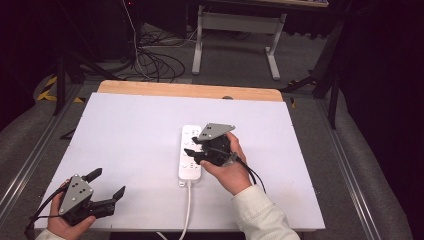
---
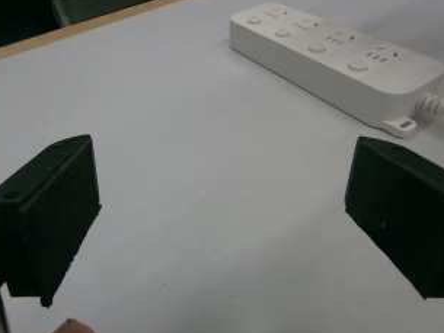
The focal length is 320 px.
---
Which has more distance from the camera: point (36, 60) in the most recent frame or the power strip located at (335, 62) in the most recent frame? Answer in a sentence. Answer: Of the two, the power strip located at (335, 62) in the most recent frame and point (36, 60) in the most recent frame, the farther is point (36, 60) in the most recent frame.
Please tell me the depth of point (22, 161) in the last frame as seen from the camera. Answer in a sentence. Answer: Looking through the camera, point (22, 161) in the last frame is about 24.7cm away.
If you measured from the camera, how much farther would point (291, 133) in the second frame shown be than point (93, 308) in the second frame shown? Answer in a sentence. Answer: From the camera, point (291, 133) in the second frame shown is more distant than point (93, 308) in the second frame shown by 9.4cm.
